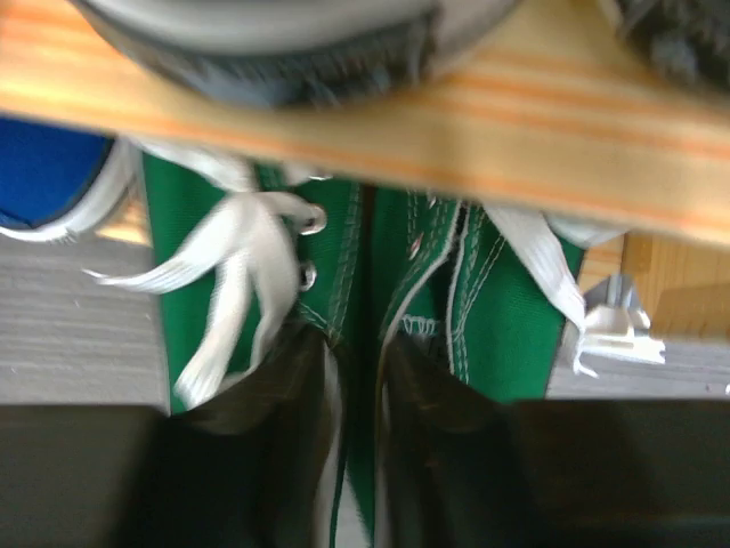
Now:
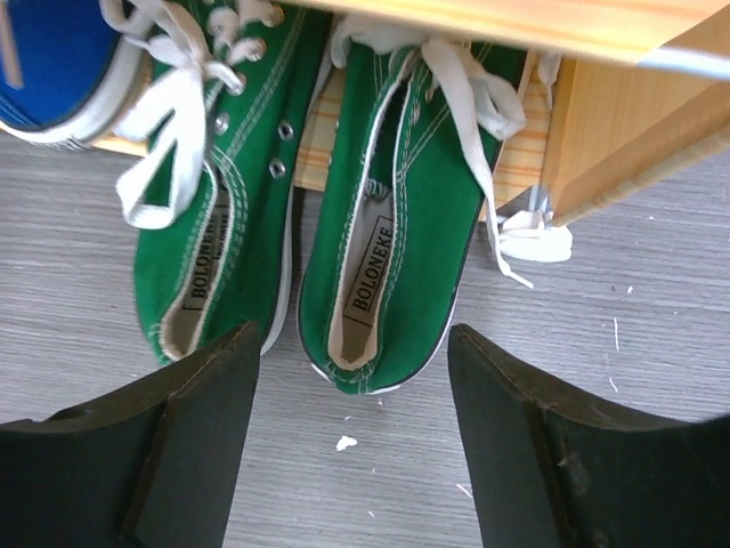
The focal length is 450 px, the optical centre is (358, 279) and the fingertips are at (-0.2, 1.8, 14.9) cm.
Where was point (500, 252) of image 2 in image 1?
[576, 356]
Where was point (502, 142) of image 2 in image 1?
[587, 249]
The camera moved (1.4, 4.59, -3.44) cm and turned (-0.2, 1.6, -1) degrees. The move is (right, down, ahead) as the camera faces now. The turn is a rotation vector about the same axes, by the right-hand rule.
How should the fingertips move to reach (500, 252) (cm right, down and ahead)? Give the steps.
Match in image 1: (576, 356)
Lens distortion: small
Without the rotation = (576, 356) rotated by (0.2, -1.6, 1) degrees = (559, 357)
Shift in y = 357 - 252 = 105 px
Pixels from centre = 357 - 279 = 78 px
Depth = (focal length * move down - pixels from centre * move ahead) / shift = (450 * 4.59 - 78 * (-3.44)) / 105 = (2065.5 - (-268.32)) / 105 = 2333.82 / 105 = 22.2 cm
Right of the camera = (x - centre x) * depth / focal length = (500 - 358) * 22.2 / 450 = 7.0 cm
Down from the camera = (y - centre y) * depth / focal length = (252 - 279) * 22.2 / 450 = -1.3 cm
Offset = (right, down, depth) - fingertips = (7.0, -1.3, 22.2) - (-0.2, 1.8, 14.9) = (7.2, -3.1, 7.3) cm
Between the fingers? no
